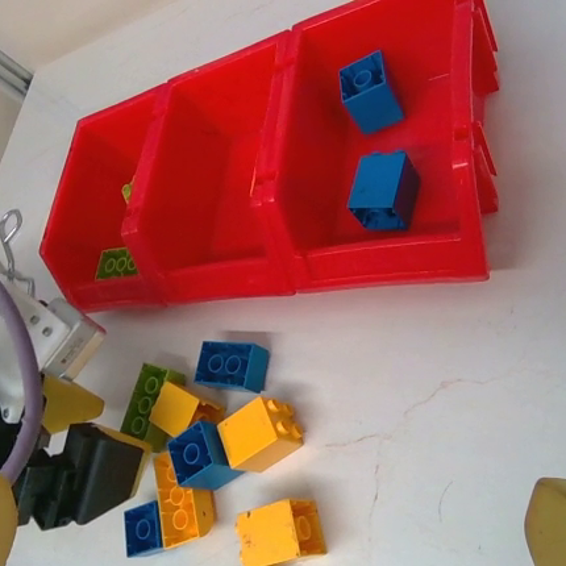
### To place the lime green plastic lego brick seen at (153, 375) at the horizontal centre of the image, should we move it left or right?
right

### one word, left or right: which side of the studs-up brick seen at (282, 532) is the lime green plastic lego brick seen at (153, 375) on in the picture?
left

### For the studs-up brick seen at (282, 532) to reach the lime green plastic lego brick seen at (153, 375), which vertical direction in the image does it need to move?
up

